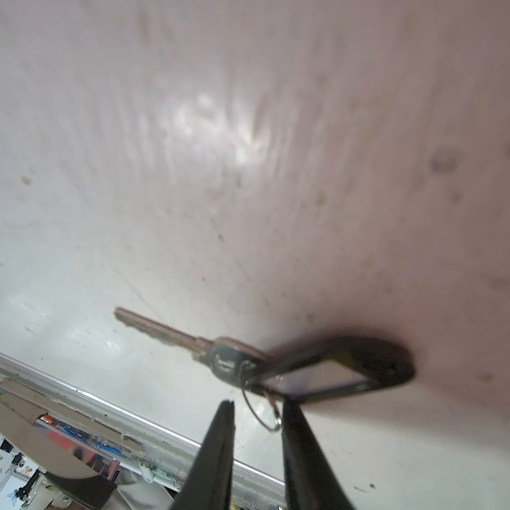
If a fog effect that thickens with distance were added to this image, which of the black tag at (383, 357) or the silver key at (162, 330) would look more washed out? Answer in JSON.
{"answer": "the silver key"}
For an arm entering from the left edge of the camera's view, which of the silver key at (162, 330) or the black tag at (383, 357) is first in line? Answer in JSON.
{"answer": "the silver key"}
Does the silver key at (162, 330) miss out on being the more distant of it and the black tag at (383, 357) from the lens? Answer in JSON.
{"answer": "no"}
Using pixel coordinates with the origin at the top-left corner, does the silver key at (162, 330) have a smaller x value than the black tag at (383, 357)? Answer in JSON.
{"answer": "yes"}
